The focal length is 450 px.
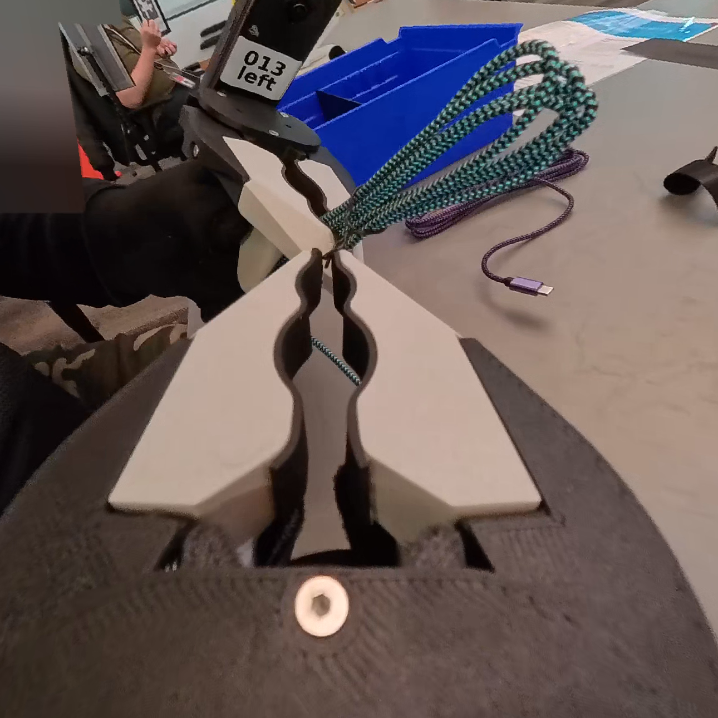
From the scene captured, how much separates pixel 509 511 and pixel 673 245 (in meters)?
0.312

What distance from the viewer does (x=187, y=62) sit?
12.470 ft

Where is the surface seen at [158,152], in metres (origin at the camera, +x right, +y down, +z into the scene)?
(-0.932, -0.961, 1.891)

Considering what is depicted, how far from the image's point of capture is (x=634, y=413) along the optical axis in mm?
237

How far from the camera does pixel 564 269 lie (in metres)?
0.315

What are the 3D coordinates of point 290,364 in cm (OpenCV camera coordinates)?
(-1.6, 0.0, 10.3)

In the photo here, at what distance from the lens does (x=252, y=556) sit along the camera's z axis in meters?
0.231

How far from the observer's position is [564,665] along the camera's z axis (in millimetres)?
52

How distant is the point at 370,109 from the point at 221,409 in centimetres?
36.9

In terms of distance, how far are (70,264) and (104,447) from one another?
28.6 cm

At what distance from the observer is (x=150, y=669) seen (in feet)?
0.158

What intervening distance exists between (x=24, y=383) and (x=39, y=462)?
0.174 feet

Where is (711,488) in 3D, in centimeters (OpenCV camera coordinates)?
(14.5, 5.1, 20.8)

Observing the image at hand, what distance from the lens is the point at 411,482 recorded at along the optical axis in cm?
7.1

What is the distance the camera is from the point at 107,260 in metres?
0.281

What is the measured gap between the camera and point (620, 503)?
71 millimetres
